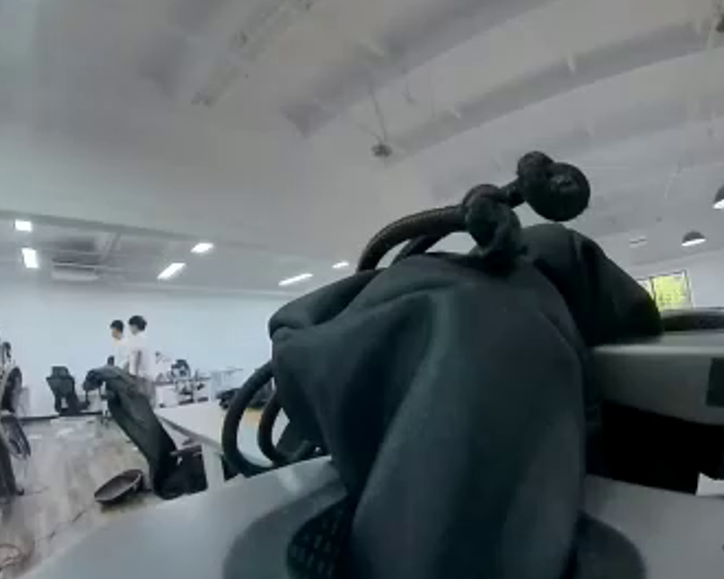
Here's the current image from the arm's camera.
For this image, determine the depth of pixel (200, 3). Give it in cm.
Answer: around 174.6 centimeters
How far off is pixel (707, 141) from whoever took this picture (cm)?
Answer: around 291.9 centimeters
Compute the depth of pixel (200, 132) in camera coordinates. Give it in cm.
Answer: around 277.5 centimeters
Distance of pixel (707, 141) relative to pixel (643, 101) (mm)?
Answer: around 1553 millimeters
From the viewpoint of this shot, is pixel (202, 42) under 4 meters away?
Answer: yep
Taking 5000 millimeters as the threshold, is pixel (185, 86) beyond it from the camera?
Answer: nope
